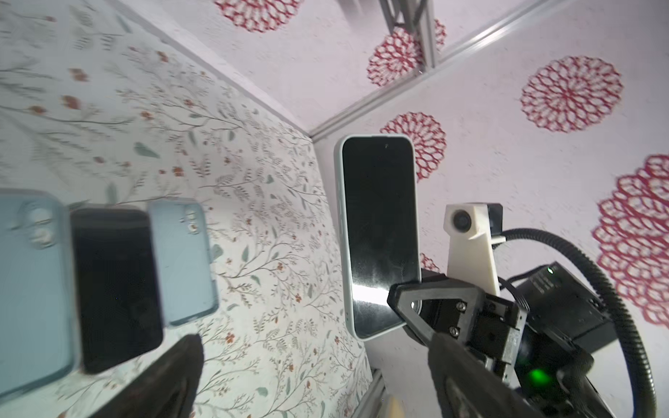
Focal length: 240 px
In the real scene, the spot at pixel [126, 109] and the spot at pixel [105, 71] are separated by 0.050 meters, point to point.
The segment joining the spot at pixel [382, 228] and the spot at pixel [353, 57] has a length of 0.584 meters.
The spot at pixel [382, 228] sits 0.197 meters from the camera.
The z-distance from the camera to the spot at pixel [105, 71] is 0.293 meters.
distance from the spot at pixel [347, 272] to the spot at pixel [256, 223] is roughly 0.314 meters
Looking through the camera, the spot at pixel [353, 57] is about 0.639 meters away.
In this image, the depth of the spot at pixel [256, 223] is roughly 0.457 meters.
